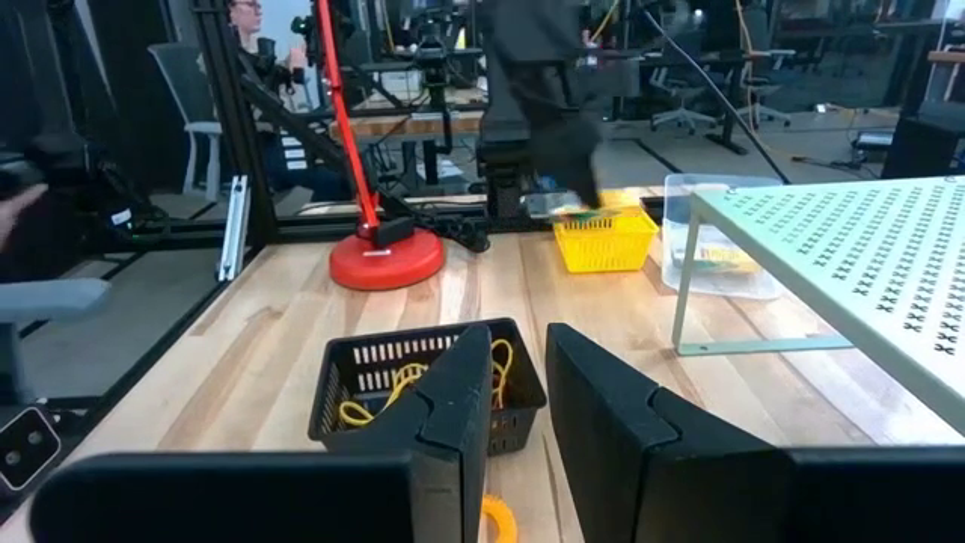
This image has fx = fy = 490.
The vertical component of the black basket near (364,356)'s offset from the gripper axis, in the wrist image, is 15.4 cm down.
